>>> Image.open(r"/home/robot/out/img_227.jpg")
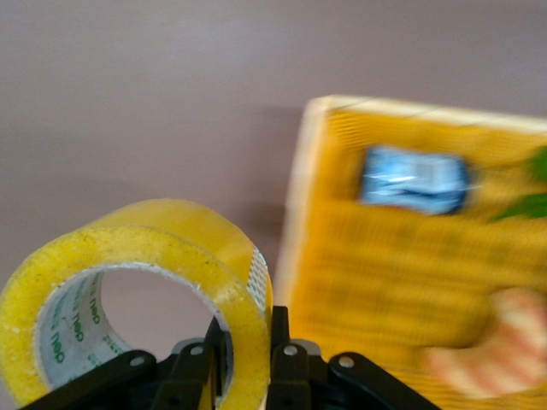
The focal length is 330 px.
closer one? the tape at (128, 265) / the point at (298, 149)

tape at (128, 265)

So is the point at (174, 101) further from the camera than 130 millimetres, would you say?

Yep

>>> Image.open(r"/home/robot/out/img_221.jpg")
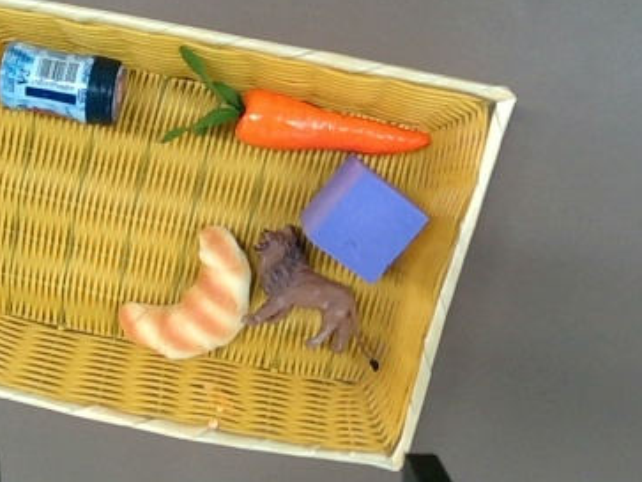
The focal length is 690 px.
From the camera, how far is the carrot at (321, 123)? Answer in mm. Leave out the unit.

484

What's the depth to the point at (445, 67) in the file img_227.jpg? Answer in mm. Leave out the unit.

263

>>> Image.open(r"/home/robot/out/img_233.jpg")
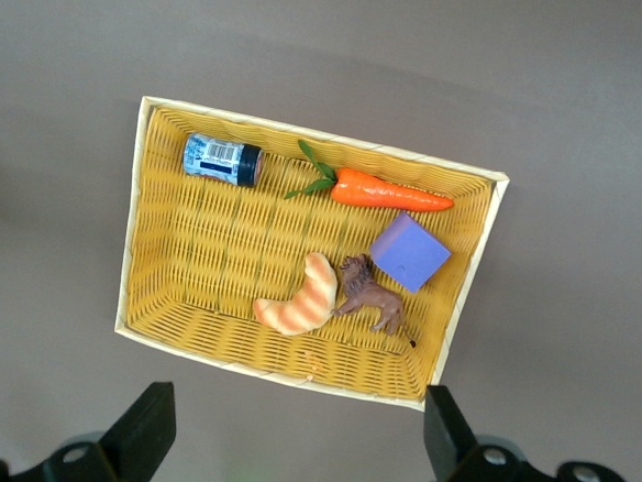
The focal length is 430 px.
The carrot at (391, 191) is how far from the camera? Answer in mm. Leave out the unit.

476

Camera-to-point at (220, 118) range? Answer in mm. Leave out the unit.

438

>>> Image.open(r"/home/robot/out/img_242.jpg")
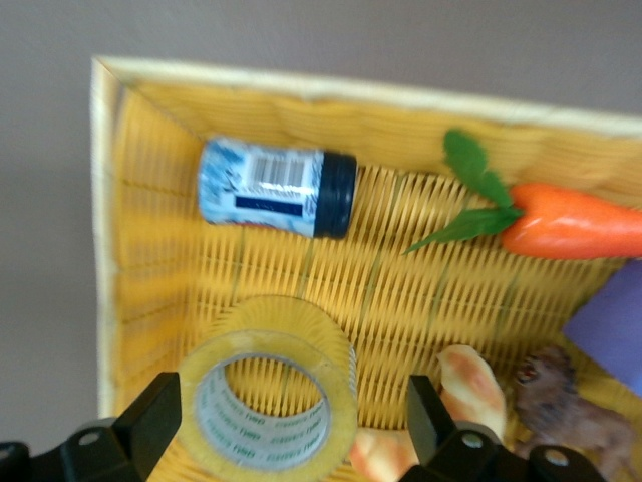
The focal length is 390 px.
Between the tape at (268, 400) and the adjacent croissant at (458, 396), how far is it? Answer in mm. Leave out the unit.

131

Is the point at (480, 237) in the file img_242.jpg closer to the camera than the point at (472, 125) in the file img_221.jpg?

Yep

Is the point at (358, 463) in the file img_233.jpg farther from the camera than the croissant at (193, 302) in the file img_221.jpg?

Yep

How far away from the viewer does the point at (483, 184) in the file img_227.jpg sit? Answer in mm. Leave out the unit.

281

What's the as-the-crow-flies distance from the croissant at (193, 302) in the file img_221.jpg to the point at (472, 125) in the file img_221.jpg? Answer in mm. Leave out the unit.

241

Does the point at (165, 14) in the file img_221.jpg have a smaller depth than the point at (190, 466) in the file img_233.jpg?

Yep

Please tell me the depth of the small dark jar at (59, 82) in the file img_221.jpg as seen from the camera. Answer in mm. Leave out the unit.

442

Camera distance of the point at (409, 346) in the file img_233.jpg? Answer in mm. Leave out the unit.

540

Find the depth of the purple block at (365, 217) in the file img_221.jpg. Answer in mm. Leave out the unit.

479

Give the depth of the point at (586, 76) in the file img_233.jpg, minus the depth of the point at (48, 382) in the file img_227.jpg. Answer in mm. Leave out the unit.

335

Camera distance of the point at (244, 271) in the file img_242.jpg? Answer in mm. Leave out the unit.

256

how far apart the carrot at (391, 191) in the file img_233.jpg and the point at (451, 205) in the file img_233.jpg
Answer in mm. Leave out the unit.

77

